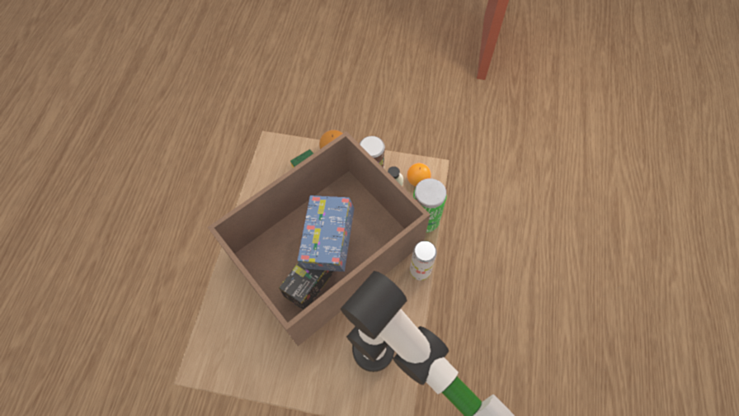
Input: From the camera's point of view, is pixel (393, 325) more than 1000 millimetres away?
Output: No.
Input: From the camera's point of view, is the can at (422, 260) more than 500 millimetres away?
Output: Yes.
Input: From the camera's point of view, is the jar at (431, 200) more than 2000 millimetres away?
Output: No.
